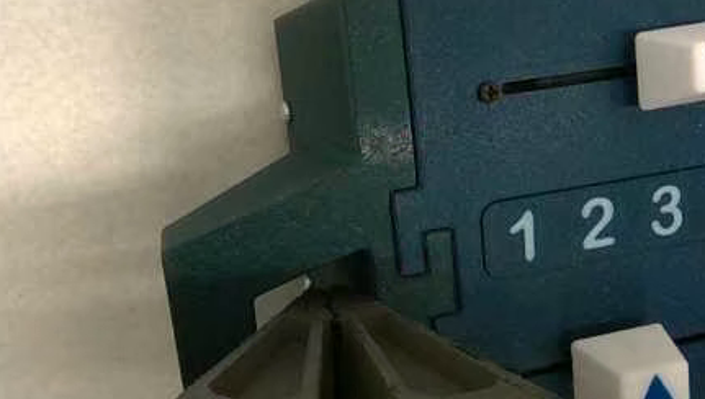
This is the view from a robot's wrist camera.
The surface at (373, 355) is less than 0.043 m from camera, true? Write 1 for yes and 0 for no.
0

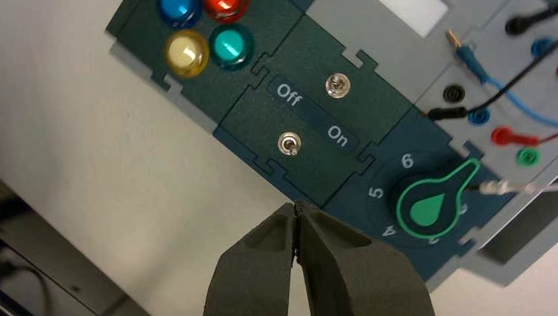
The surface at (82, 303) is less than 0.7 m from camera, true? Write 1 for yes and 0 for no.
1

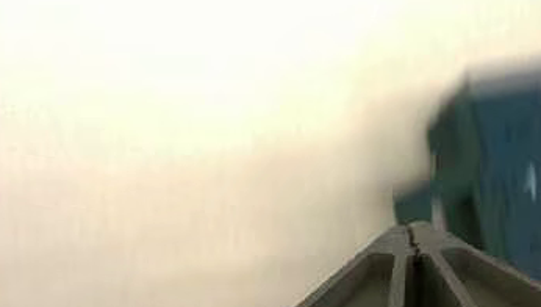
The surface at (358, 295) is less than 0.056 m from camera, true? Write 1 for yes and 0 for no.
0

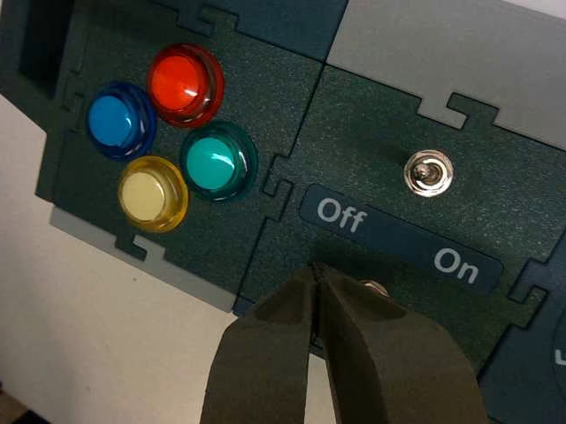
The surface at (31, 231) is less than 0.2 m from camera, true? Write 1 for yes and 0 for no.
0

